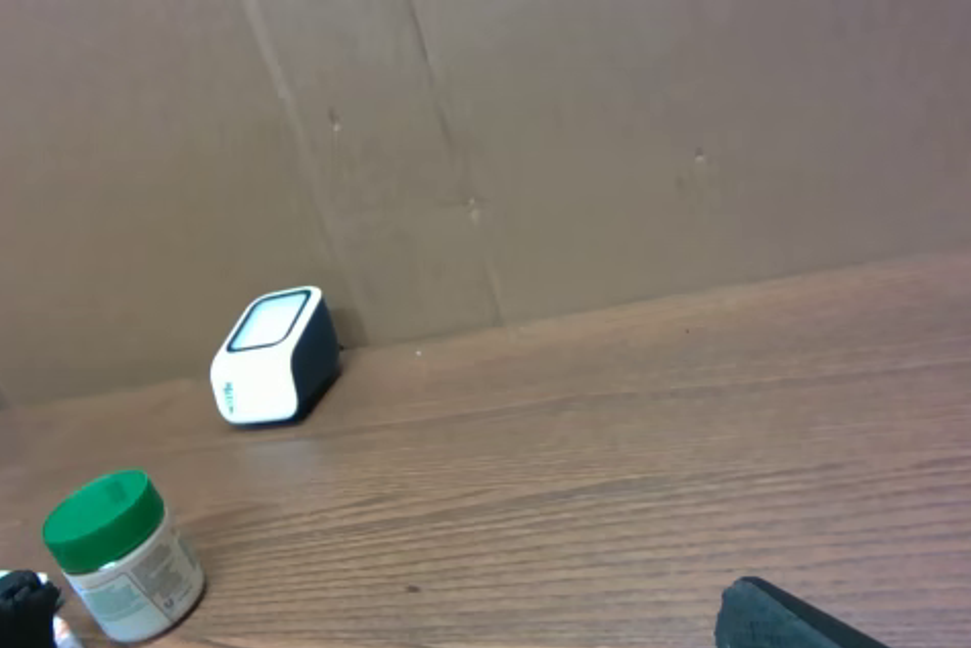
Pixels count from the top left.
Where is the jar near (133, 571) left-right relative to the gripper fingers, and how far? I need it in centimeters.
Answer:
15.4 centimeters left
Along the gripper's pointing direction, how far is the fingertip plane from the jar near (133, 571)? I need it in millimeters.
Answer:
around 219 millimeters
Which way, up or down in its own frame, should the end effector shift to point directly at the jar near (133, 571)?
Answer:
down
